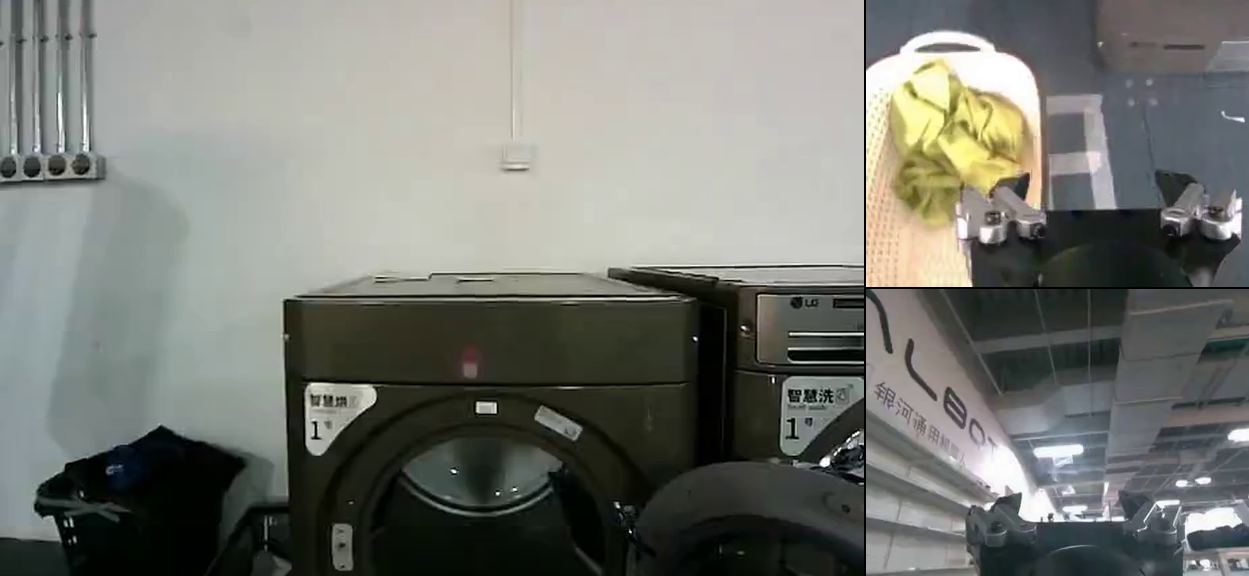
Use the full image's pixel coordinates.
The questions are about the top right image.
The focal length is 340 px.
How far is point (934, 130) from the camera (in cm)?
53.2
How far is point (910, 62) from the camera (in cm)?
48.8
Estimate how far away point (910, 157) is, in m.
0.553
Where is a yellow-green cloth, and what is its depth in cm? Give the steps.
Pixel: (953, 141)
Edge pixels: (895, 170), (1004, 98)
Size in the image = sqrt((1004 - 895)**2 + (170 - 98)**2) = 131 px
Real size ~ 21.8 cm
Distance = focal length * real size / size in the image = 340 * 21.8 / 131 = 56.6 cm
